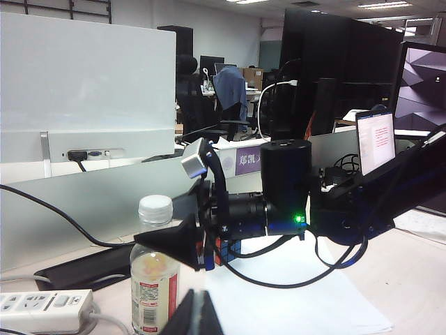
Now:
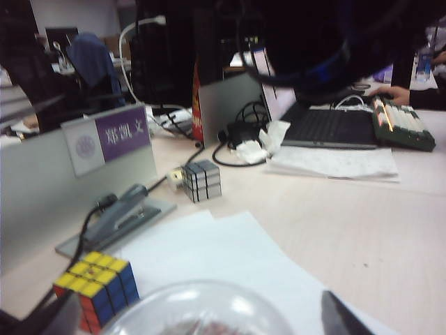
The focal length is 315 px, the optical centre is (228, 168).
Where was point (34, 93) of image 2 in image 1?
[186, 109]
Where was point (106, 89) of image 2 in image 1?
[235, 113]
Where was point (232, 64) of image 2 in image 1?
[345, 118]
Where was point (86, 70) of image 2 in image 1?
[224, 96]
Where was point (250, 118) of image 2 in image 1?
[347, 167]
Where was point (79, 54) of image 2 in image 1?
[222, 81]
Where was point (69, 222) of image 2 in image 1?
hidden
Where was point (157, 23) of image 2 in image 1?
[290, 84]
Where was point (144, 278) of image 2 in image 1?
[245, 247]
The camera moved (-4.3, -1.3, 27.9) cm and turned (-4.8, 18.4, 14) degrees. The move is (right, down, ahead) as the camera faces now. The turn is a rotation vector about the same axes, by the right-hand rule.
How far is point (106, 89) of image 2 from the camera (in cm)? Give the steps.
In image 1: (235, 113)
Lens distortion: small
Corrected for the turn = (235, 113) rotated by (4.8, -18.4, -14) degrees = (113, 95)
Parallax in x = 113 − 106 = 7 px, too small to triangulate
Estimated depth ≈ 323.6 cm
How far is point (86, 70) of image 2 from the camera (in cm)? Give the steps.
In image 1: (224, 96)
Lens distortion: small
Corrected for the turn = (224, 96) rotated by (4.8, -18.4, -14) degrees = (95, 78)
Parallax in x = 95 − 86 = 9 px, too small to triangulate
Estimated depth ≈ 316.0 cm
